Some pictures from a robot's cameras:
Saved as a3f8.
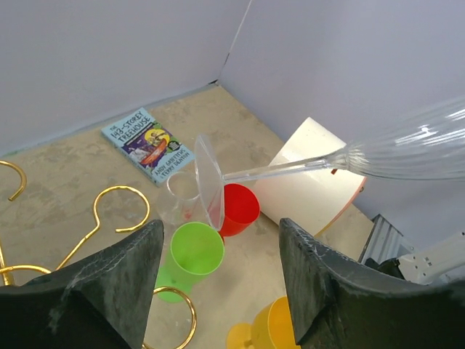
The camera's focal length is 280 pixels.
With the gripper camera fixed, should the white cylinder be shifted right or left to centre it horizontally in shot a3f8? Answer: Left
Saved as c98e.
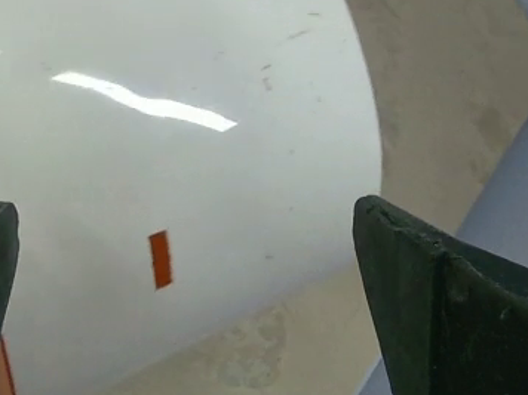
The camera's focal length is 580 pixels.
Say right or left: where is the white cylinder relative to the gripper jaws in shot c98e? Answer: Left
